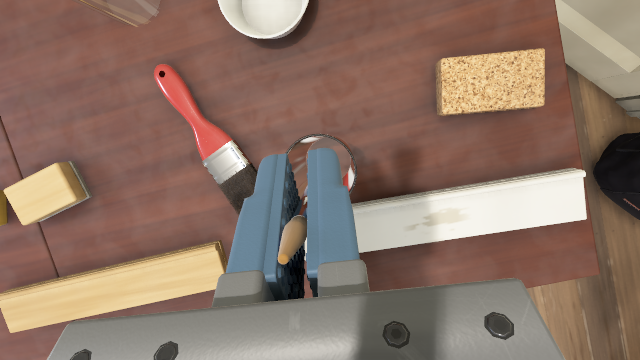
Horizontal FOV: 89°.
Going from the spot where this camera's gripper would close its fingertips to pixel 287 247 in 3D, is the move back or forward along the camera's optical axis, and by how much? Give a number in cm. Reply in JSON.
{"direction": "back", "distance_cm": 5.5}

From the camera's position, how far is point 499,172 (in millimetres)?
402

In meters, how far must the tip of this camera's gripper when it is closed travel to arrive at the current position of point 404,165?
0.302

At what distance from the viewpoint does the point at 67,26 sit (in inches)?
16.65

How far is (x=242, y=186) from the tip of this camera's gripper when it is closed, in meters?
0.301

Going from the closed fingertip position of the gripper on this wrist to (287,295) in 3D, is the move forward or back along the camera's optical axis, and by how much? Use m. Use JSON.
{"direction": "back", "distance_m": 0.041}

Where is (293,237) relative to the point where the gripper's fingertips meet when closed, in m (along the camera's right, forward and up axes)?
(-0.001, -0.049, -0.011)

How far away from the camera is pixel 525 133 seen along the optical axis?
1.289 feet

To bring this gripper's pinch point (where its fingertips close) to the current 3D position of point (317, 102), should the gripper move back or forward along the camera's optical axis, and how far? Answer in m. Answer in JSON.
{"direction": "forward", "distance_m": 0.278}

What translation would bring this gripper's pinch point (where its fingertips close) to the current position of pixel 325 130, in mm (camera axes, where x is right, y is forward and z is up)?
(12, 282, 66)

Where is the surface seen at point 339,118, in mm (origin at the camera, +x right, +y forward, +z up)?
(24, 409, 77)

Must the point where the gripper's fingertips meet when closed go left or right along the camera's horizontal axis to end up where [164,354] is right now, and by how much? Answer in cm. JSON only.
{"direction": "left", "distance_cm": 2.4}

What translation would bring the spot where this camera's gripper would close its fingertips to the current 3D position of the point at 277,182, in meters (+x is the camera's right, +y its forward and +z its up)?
(-0.008, -0.024, 0.003)

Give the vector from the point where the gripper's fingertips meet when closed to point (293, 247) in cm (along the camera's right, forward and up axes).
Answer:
(-0.1, -5.3, -1.3)

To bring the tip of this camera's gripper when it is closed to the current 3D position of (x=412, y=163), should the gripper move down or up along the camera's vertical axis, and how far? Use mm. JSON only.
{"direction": "up", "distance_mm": 24}

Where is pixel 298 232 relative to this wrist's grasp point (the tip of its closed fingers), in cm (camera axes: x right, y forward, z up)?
(0.0, -4.5, -1.0)

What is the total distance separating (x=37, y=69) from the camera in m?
0.435

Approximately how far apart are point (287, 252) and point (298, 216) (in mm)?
26
